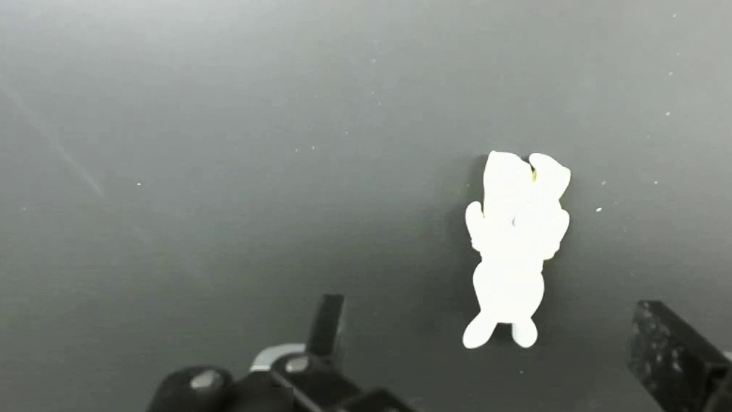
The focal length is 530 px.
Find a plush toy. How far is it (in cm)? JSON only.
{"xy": [514, 246], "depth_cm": 25.5}
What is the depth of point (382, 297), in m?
0.286
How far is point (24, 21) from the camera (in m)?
0.265
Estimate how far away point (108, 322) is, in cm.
30.7
